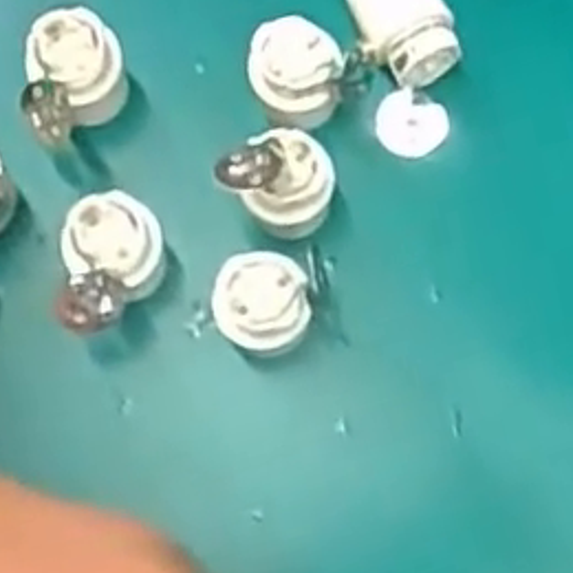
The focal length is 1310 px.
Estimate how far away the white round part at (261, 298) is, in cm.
29.7
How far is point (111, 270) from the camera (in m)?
0.289
